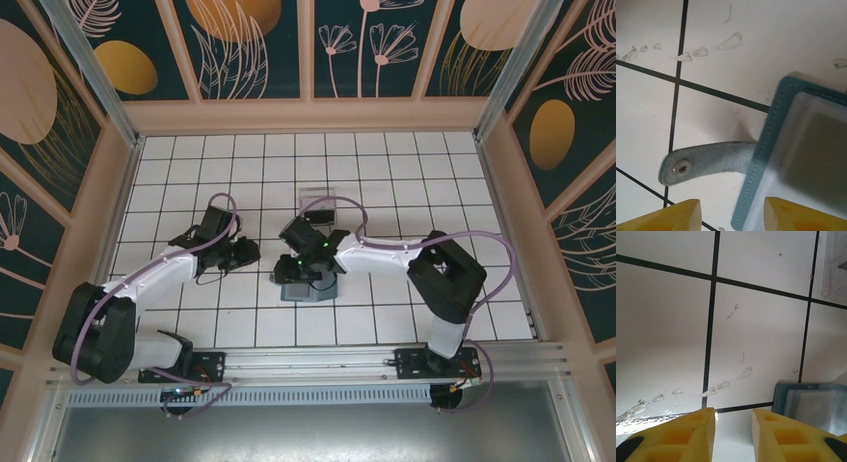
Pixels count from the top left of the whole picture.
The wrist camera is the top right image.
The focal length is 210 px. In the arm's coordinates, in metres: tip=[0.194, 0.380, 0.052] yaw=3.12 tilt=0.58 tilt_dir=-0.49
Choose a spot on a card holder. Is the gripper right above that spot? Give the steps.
Card holder: at (825, 150)
Spot straight below the gripper: (760, 180)
Gap right in the picture ≈ 0.032 m
Gap up in the picture ≈ 0.024 m
Picture right, in the arm's axes = (cos(yaw), sin(yaw)) = (cos(3.12), sin(3.12)) = (-1.000, 0.022)
Picture up, in the arm's axes = (-sin(yaw), cos(yaw)) = (-0.022, -1.000)
Move = gap right × picture right + gap up × picture up = 0.032 × (-1.000, 0.022) + 0.024 × (-0.022, -1.000) = (-0.033, -0.023) m
New position = tip + move = (0.194, 0.380) + (-0.033, -0.023) = (0.161, 0.357) m
Length of the move = √((-0.033)² + (-0.023)²) = 0.040 m
Lined up (within 0.02 m)? 0.040 ≥ 0.02, so no
